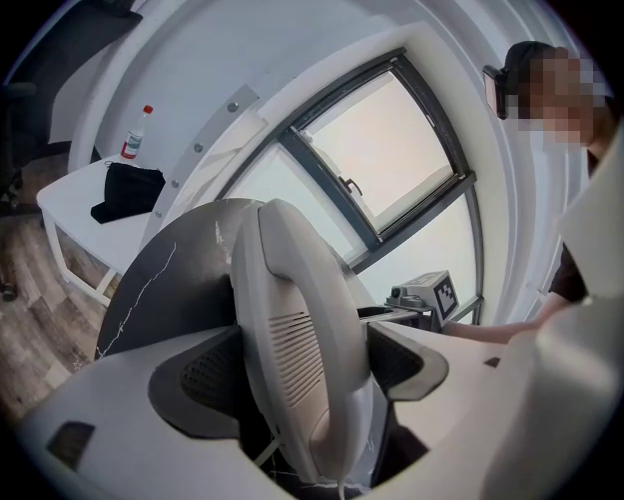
Question: Report the point-to-point distance between point (x=237, y=143) and point (x=214, y=216). Report lengths in mm. A rough figure will do. Number only.
Answer: 269

Question: Say the depth of point (x=214, y=216). Report lengths in mm. A rough figure will do. Number only.
Answer: 168

Question: Please verify whether the lens is less than 300 millimetres from point (x=418, y=322). Reply YES or NO.
Answer: YES

Question: Find the depth of point (x=434, y=237). Report lengths in mm. A rough figure will do. Number only.
Answer: 1008

Question: Okay, point (x=355, y=256) versus point (x=237, y=143): which one's closer to the camera?
Answer: point (x=237, y=143)

Question: Quick check: how far is point (x=270, y=213) from point (x=434, y=237), in mm? A rough figure will do. Number only.
Answer: 1349

